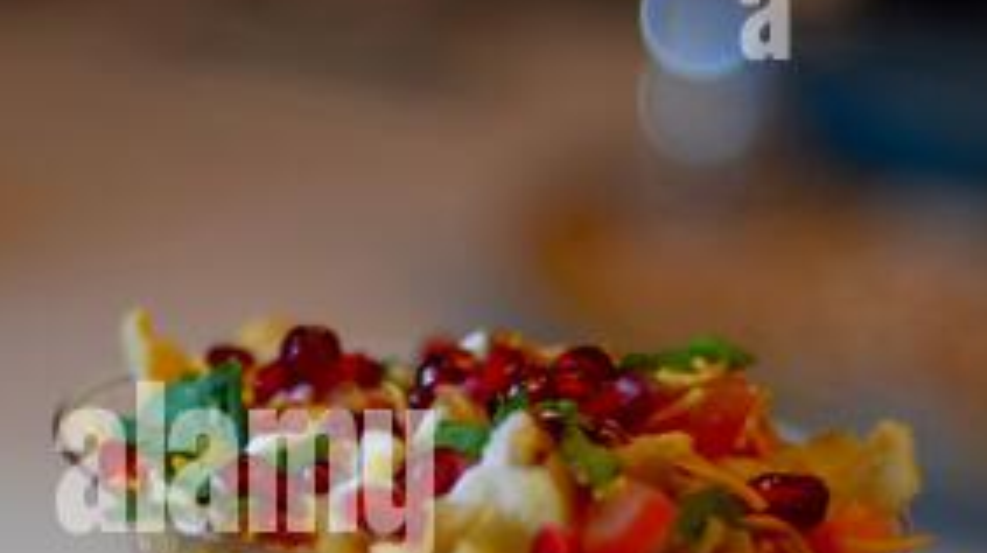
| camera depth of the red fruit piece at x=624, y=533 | 41.9 cm |
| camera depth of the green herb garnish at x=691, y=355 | 47.5 cm |
